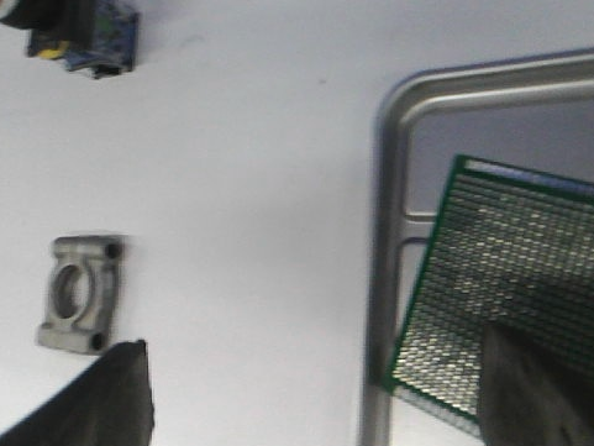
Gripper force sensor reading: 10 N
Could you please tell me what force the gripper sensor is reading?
The gripper force sensor is reading 10 N.
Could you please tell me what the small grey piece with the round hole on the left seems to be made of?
It seems to be made of metal.
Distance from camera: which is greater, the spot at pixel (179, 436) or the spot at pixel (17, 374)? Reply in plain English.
The spot at pixel (17, 374) is deeper.
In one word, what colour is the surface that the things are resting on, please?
White
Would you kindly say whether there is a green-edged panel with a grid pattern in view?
Yes, there is one.
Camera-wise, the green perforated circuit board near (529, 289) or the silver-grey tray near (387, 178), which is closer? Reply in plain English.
That's the green perforated circuit board.
